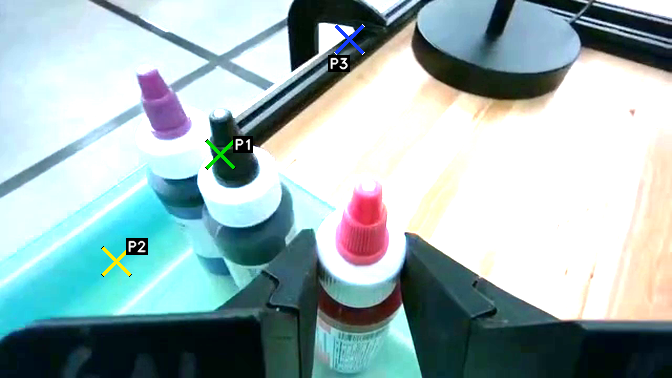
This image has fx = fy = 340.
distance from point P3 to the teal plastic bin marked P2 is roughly 26.8 cm
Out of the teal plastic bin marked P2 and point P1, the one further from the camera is the teal plastic bin marked P2.
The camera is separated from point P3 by 32.6 cm.
